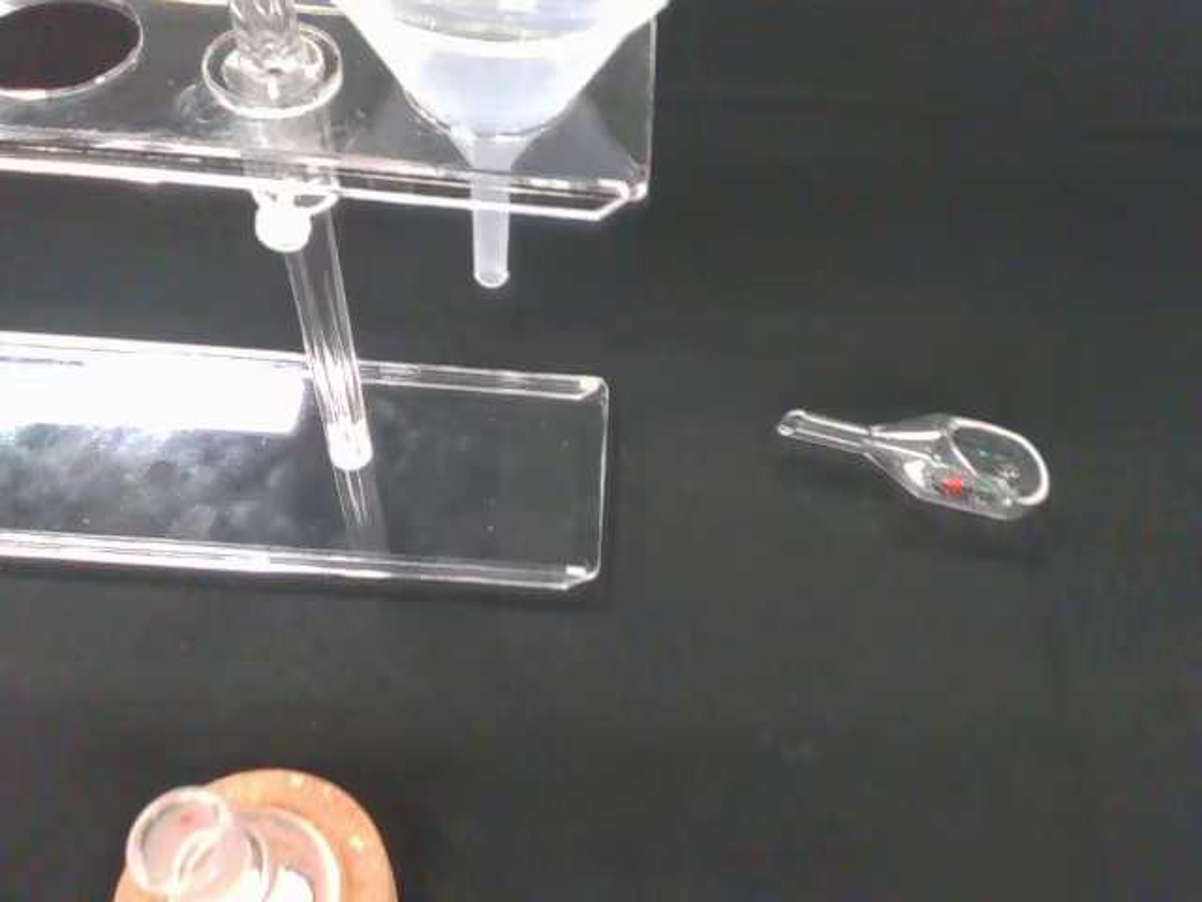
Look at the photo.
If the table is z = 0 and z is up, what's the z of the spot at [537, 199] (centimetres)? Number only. 18.1
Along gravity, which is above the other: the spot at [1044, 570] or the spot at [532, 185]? spot at [532, 185]
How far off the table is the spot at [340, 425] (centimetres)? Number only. 3.3
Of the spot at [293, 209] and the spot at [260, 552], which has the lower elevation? spot at [260, 552]
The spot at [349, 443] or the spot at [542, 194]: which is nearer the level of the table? spot at [349, 443]
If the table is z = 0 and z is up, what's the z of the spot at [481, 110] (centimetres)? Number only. 19.7
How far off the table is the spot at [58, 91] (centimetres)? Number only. 18.4
